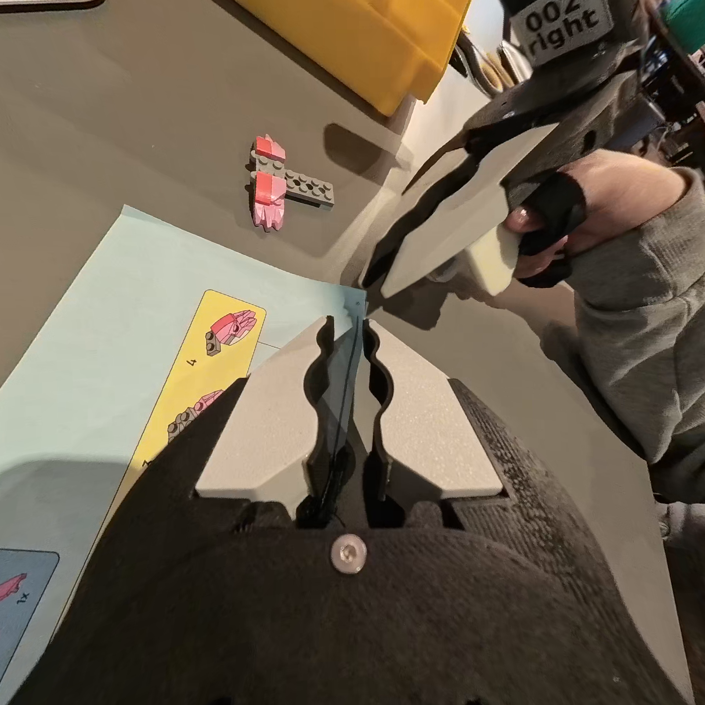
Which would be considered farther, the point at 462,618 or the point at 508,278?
the point at 508,278

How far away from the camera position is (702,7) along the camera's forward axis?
241.6cm

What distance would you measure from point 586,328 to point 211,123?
30.0cm

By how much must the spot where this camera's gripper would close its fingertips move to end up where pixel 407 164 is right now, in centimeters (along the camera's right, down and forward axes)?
(4.5, -14.2, 9.5)

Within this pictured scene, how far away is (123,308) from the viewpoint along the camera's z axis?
0.122 metres

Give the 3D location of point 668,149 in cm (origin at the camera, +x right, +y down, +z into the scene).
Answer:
(363.2, -233.4, 339.6)

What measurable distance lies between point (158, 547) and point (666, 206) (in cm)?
27.0

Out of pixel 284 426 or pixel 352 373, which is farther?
pixel 352 373

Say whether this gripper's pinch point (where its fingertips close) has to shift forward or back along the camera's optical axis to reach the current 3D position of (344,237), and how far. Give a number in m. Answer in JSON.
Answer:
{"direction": "forward", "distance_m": 0.037}

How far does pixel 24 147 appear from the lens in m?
0.126

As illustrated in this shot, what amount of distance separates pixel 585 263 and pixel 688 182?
5.9 cm

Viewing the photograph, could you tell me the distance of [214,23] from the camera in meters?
0.202

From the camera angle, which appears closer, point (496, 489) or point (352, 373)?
point (496, 489)

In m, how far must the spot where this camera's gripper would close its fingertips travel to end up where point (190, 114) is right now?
0.152

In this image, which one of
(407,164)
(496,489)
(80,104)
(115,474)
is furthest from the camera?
(407,164)

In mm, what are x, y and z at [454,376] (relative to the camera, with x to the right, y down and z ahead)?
(66, 16, 191)

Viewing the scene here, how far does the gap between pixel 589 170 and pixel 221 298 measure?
7.69 inches

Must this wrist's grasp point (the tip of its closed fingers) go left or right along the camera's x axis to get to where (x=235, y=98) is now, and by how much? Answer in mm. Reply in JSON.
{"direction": "left", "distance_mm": 74}

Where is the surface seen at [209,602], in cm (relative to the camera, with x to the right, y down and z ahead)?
(-2.2, 3.8, 4.5)

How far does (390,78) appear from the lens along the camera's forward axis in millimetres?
229

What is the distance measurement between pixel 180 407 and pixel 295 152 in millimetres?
175

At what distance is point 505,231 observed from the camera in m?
0.145

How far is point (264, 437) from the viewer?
0.075 metres

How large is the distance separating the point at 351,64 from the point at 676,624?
468mm

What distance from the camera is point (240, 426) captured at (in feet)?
0.256

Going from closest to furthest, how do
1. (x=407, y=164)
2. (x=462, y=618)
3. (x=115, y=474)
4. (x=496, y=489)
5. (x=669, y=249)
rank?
(x=462, y=618), (x=496, y=489), (x=115, y=474), (x=669, y=249), (x=407, y=164)

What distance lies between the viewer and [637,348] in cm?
21.5
